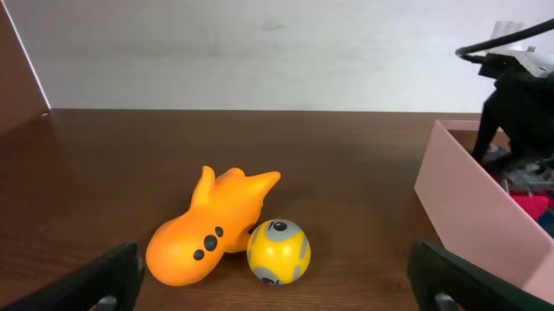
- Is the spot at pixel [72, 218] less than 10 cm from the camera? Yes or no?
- No.
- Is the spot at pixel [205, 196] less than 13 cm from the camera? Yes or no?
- No.
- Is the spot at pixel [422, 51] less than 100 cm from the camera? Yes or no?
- Yes.
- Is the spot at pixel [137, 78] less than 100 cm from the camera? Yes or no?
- Yes.
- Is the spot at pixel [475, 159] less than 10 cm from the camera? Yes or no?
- No.
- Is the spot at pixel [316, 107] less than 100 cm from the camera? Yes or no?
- Yes.
